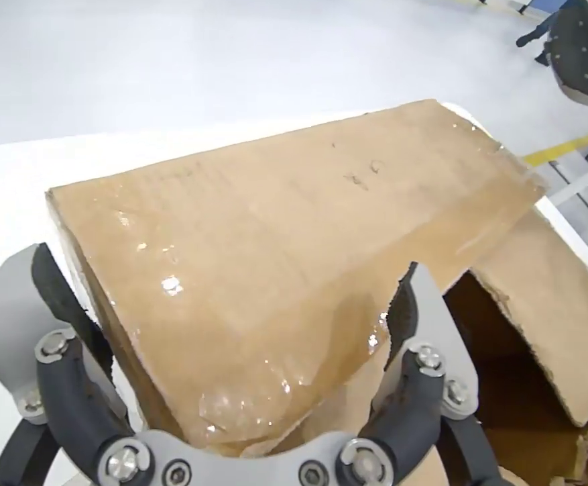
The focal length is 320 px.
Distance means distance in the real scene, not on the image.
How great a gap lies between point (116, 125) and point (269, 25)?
54.19 inches

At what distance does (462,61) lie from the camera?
3.017 m

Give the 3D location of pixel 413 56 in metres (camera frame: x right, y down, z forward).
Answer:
(0.924, -1.447, 2.636)

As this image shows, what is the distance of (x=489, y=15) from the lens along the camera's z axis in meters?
4.470

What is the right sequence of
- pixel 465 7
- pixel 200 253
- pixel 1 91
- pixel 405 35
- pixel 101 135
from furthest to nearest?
pixel 465 7 > pixel 405 35 > pixel 1 91 > pixel 101 135 > pixel 200 253

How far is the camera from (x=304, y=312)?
135mm

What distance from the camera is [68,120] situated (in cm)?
103.4

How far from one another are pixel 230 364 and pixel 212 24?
2.136 metres

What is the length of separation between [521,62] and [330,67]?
10.109ft

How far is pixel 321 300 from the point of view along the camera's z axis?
0.465 ft

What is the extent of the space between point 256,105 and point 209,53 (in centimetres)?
41.1

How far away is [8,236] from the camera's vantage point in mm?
234

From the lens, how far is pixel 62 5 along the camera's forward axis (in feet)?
4.430

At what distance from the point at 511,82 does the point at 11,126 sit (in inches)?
155.98

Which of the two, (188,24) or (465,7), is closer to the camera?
(188,24)

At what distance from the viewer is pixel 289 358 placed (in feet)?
0.395

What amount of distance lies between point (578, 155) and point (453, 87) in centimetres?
137.7

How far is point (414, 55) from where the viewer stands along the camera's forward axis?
104.33 inches

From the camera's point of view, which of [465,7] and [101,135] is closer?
[101,135]

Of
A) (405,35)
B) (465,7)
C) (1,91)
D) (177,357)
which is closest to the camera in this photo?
(177,357)

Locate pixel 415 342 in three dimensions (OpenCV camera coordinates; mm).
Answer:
(36, 29, 100)

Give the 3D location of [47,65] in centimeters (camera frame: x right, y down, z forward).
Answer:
(-97.1, -71.3, 112.6)

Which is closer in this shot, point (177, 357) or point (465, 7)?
point (177, 357)
